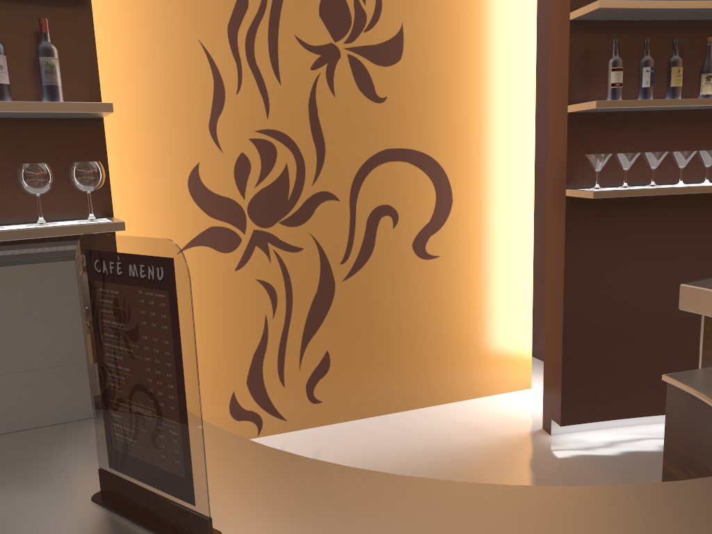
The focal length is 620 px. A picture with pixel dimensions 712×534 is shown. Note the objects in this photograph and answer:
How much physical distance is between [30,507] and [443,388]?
3287mm

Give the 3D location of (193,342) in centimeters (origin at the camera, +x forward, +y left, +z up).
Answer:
(78, 21, -10)

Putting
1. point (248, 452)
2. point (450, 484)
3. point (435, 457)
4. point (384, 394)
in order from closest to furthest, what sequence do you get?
1. point (450, 484)
2. point (248, 452)
3. point (435, 457)
4. point (384, 394)

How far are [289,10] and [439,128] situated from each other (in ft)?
3.60

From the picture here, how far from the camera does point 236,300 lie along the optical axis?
3.48 m

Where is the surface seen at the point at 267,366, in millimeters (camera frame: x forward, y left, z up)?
(3599, 517, -582)

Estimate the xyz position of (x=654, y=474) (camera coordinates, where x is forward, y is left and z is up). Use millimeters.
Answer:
(3077, -1490, -1036)

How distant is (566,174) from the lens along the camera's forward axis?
125 inches

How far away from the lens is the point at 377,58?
3.53 m

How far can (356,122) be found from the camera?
3.55 metres

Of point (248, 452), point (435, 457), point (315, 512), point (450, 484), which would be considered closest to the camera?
point (315, 512)

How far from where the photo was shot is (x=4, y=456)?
1.11 m

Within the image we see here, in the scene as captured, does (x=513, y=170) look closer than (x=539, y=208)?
Yes

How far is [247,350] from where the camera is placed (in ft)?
11.6

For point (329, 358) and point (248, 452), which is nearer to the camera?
point (248, 452)

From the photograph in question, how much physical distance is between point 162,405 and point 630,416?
3283 millimetres

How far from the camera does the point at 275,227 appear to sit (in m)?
3.49

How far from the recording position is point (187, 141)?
10.7 ft

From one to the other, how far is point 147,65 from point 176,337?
107 inches

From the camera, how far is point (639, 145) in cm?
323

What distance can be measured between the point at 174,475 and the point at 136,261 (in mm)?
300

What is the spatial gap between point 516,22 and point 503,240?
135 centimetres

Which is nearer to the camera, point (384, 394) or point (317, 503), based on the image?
point (317, 503)
